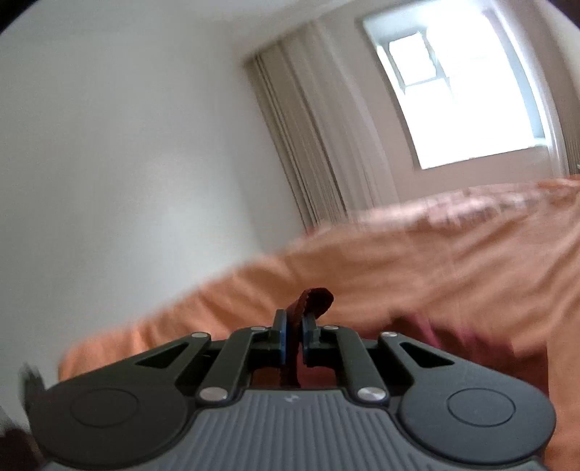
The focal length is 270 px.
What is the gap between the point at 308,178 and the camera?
278.9 cm

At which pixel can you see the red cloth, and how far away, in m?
(454, 344), 0.246 m

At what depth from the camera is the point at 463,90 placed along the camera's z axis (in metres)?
2.061

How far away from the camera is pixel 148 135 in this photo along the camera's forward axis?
1.662 metres

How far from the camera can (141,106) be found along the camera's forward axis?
1.599 meters

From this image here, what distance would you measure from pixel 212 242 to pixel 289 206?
1.069 metres

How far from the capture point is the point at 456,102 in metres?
2.165

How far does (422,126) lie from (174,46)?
8.728ft

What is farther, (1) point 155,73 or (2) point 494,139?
(2) point 494,139

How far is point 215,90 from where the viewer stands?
2.198 m

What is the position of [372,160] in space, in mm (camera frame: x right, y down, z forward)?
(761, -852, 2371)

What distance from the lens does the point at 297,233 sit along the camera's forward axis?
2.919 metres

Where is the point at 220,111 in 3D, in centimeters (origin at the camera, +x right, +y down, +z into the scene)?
(-66.7, -130.9, 223.3)

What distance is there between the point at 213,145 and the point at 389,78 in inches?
68.38

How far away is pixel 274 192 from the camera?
2.698 meters

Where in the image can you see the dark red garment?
[314, 299]

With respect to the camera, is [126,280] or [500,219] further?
[126,280]

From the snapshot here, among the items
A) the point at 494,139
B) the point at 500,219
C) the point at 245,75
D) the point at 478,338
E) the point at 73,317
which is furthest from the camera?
the point at 245,75

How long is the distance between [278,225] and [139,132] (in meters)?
1.589
